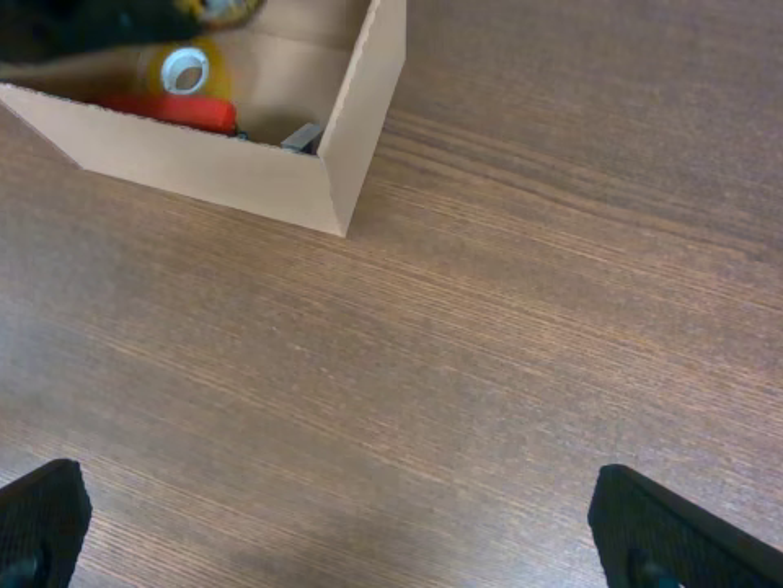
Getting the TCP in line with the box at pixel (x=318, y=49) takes 1.8 cm left and 7.2 cm up.
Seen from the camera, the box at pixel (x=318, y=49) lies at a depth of 36.4 cm.
